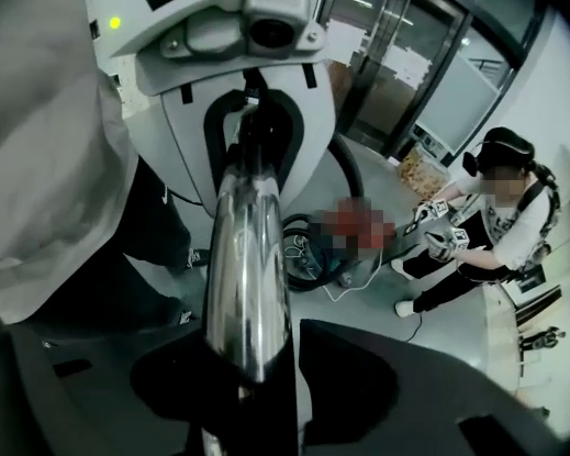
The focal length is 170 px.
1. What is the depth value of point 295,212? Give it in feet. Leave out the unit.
4.1
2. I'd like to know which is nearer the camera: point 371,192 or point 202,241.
point 202,241
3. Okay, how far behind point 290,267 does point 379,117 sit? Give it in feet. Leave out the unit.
3.7
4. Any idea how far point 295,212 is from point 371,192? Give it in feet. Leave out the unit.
3.4
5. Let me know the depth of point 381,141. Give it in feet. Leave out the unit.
7.7
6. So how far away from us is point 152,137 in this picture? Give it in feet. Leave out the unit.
4.6
